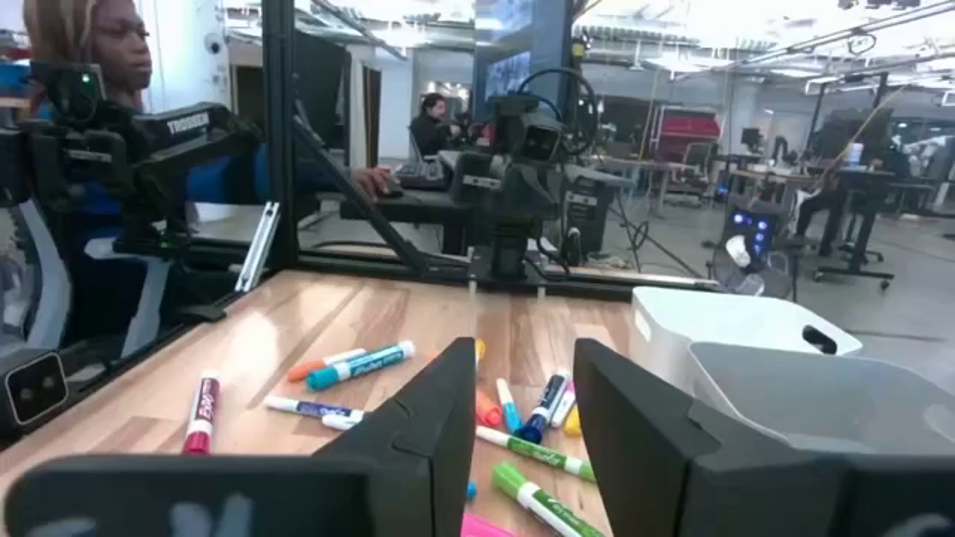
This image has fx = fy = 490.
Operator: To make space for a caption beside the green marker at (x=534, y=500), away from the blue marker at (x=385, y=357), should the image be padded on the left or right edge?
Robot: Right.
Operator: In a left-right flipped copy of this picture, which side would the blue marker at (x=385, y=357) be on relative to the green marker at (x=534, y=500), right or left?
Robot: Right.
